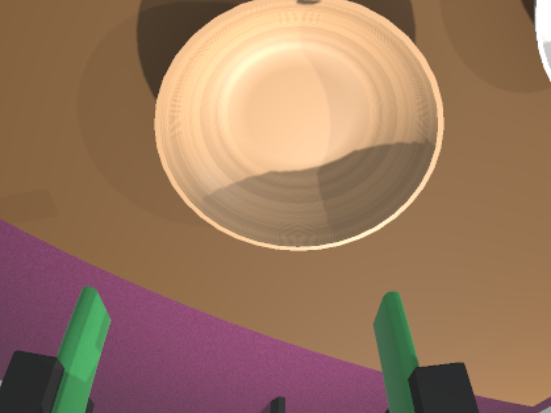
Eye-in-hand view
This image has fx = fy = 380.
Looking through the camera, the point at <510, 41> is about 0.168 m away.
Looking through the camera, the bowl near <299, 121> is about 0.202 m away.
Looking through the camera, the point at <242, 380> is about 2.384 m away.
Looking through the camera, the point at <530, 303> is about 0.308 m away.
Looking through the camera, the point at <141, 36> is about 0.176 m away.
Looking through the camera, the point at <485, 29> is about 0.166 m away.
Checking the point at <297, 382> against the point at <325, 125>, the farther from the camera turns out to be the point at <297, 382>.
